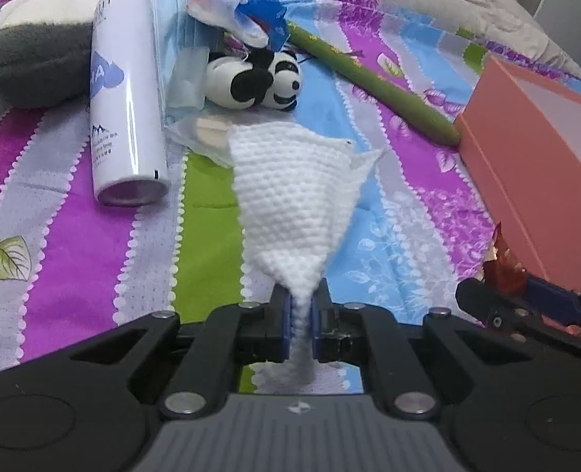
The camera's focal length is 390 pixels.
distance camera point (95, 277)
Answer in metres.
0.240 metres
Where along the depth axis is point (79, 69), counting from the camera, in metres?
0.304 metres
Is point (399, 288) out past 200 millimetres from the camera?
yes
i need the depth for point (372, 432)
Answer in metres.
0.054 metres
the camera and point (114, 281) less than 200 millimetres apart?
no
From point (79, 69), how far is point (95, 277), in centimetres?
20.5 centimetres
